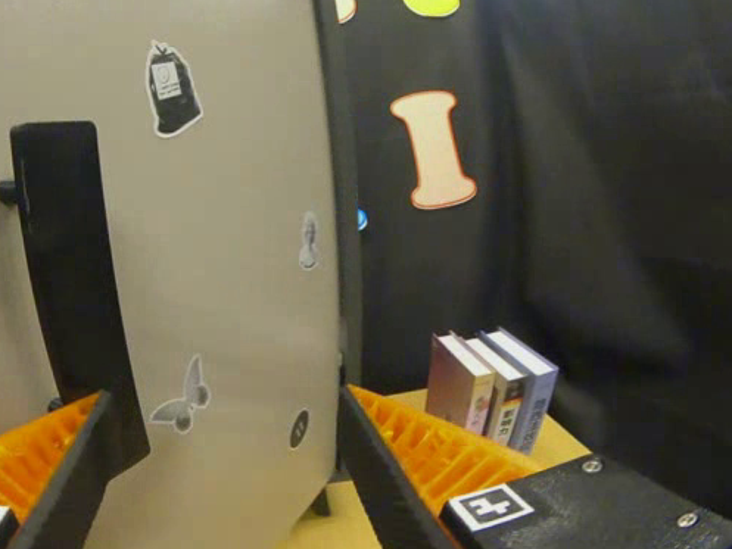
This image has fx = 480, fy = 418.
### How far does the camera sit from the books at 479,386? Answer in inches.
23.1 in

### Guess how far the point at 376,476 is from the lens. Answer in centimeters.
11.9 cm

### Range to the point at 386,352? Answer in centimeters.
120.8 cm

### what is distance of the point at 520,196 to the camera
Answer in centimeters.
115.3 cm

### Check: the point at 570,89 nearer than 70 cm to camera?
nope

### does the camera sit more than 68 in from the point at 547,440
nope

